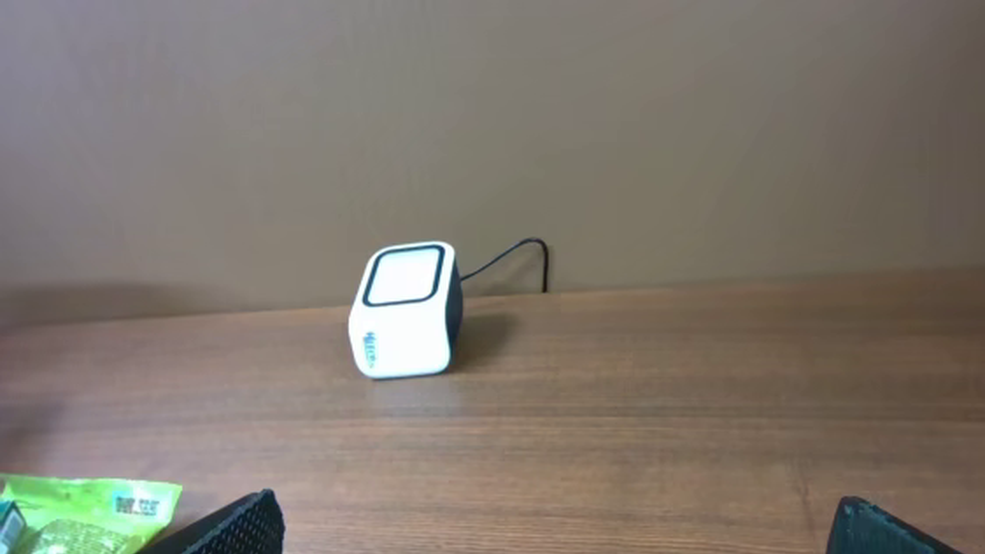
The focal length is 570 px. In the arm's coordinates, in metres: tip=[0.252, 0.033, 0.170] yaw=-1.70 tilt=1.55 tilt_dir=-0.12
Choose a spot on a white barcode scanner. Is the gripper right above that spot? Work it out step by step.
White barcode scanner: pixel (407, 312)
Where the gripper would land: below the image
Offset right in the image ≈ -0.150 m
Offset up in the image ≈ 0.375 m
Image right, in the arm's axes = (cos(yaw), sin(yaw)) = (cos(-1.70), sin(-1.70)) = (-0.129, -0.992)
Image up, in the arm's axes = (-sin(yaw), cos(yaw)) = (0.992, -0.129)
Move = offset right * image right + offset up * image up = -0.150 * (-0.129, -0.992) + 0.375 * (0.992, -0.129) = (0.391, 0.100) m
New position = tip + move = (0.252, 0.033) + (0.391, 0.100) = (0.643, 0.133) m
Length of the move = sqrt(0.391^2 + 0.100^2) = 0.404 m
Lined up (within 0.02 m)? 0.404 >= 0.02, so no
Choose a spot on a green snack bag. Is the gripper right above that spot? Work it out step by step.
Green snack bag: pixel (95, 518)
Where the gripper would land: below the image
Offset right in the image ≈ -0.322 m
Offset up in the image ≈ 0.196 m
Image right, in the arm's axes = (cos(yaw), sin(yaw)) = (cos(-1.70), sin(-1.70)) = (-0.129, -0.992)
Image up, in the arm's axes = (-sin(yaw), cos(yaw)) = (0.992, -0.129)
Move = offset right * image right + offset up * image up = -0.322 * (-0.129, -0.992) + 0.196 * (0.992, -0.129) = (0.236, 0.294) m
New position = tip + move = (0.252, 0.033) + (0.236, 0.294) = (0.488, 0.327) m
Length of the move = sqrt(0.236^2 + 0.294^2) = 0.377 m
Lined up (within 0.02 m)? 0.377 >= 0.02, so no
